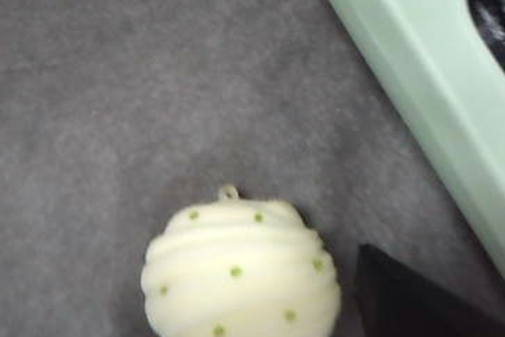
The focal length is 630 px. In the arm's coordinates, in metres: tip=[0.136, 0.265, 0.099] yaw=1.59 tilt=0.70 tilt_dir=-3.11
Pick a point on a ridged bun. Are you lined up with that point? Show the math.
Ridged bun: pixel (242, 290)
Going straight down, the gripper lands at: (169, 286)
Error right in the picture ≈ 0.019 m
Error up in the picture ≈ 0.000 m
Picture right, in the arm's axes = (cos(yaw), sin(yaw)) = (cos(1.59), sin(1.59)) = (-0.019, 1.000)
Picture up, in the arm's axes = (-sin(yaw), cos(yaw)) = (-1.000, -0.019)
Move = error right × picture right + error up × picture up = 0.019 × (-0.019, 1.000) + 0.000 × (-1.000, -0.019) = (0.000, 0.019) m
New position = tip + move = (0.136, 0.265) + (0.000, 0.019) = (0.136, 0.284) m
Length of the move = √(0.000² + 0.019²) = 0.019 m
Lined up (within 0.02 m)? 0.019 < 0.02, so yes
